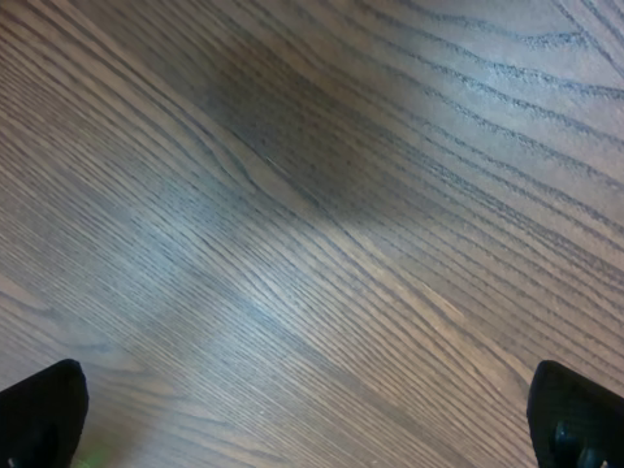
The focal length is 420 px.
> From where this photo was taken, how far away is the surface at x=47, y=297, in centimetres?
24.9
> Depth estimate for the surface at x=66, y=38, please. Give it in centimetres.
18.3
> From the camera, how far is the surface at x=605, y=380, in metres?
0.233
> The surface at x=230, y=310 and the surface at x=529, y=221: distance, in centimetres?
16.0
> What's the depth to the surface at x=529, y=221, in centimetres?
19.8
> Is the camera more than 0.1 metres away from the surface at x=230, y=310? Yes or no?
Yes.
